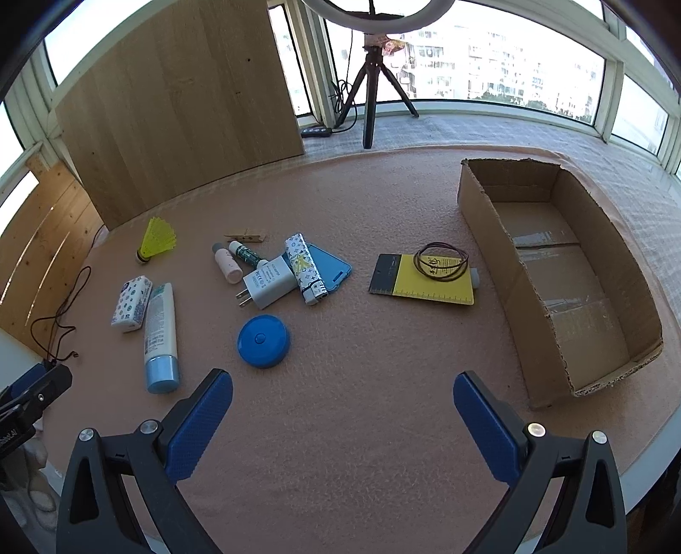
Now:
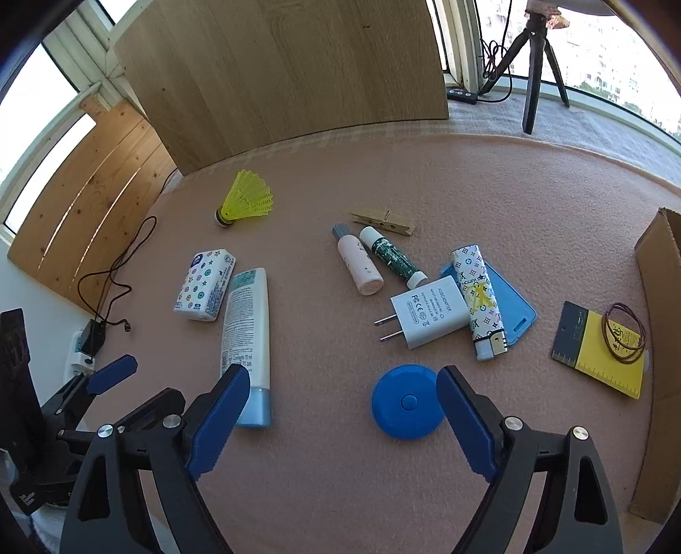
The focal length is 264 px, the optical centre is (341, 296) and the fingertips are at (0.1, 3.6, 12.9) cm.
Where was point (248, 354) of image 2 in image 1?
[161, 334]
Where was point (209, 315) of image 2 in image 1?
[136, 323]
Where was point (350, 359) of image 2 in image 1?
[226, 326]
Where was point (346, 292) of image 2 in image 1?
[222, 285]
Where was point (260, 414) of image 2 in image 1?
[170, 371]
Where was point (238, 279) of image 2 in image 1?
[154, 292]
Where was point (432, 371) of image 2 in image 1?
[275, 317]
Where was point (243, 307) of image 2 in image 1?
[157, 307]
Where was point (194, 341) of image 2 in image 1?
[127, 346]
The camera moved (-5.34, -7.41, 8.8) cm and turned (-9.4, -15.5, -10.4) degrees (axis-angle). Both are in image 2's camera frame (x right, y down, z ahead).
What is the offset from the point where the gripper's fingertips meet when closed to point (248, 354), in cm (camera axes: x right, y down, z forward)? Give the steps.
Same point in image 1: (161, 334)
Lens distortion: large, but it has little effect on this depth
Without the rotation = (161, 334) rotated by (9.4, 15.5, 10.4) degrees = (251, 266)
Shift in y = 266 - 354 = -88 px
Pixels from centre = 266 - 296 = -30 px
Depth = (focal length * move down - pixels from centre * move ahead) / shift = (264 * (-7.41) - (-30) * 8.8) / (-88) = (-1956.24 - (-264)) / (-88) = -1692.24 / (-88) = 19.2 cm
Right of the camera: about -7.3 cm
Down from the camera: about 4.5 cm
From the fingertips = (right, down, depth) - fingertips = (-7.3, 4.5, 19.2) - (0.1, 3.6, 12.9) = (-7.4, 0.9, 6.3) cm
Would the fingertips close on that exact spot? no
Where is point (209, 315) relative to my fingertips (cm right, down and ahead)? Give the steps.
Same point in image 1: (136, 323)
Lens distortion: too large to triangulate
Estimated depth: about 22.9 cm
Right of the camera: about -12.7 cm
Down from the camera: about 1.9 cm
From the fingertips = (right, down, depth) - fingertips = (-12.7, 1.9, 22.9) - (0.1, 3.6, 12.9) = (-12.8, -1.7, 10.0) cm
Would the fingertips close on that exact spot? no
